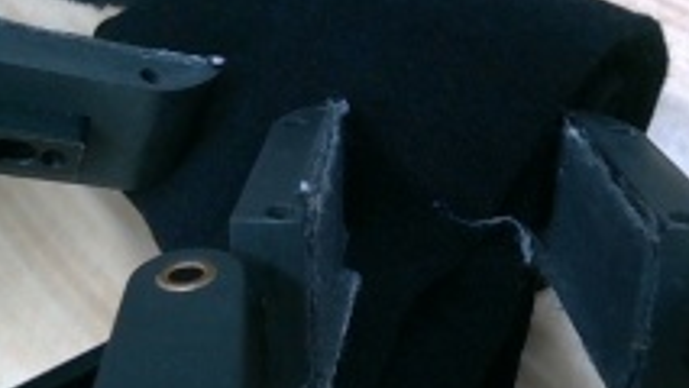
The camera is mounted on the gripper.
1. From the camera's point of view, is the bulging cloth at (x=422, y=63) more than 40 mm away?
Yep.
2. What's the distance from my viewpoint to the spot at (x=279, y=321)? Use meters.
Depth: 0.072 m.
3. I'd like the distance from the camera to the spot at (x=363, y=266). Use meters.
It's roughly 0.091 m from the lens.
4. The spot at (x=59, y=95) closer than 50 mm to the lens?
Nope.
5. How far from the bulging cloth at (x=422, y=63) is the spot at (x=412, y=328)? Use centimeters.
Around 3.5 cm.
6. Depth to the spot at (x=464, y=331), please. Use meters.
Maybe 0.090 m.
